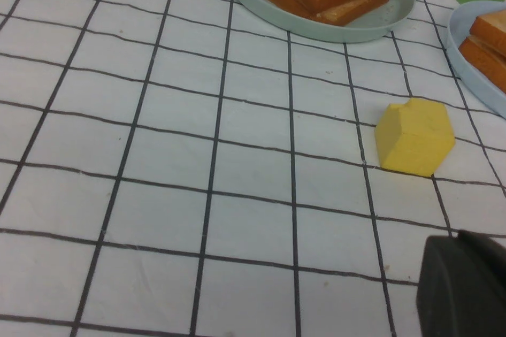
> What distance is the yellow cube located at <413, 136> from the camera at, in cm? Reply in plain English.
In this image, the depth of the yellow cube located at <413, 136> is roughly 28.4 cm.
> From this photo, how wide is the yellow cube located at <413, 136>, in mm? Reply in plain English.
The width across the yellow cube located at <413, 136> works out to 51 mm.
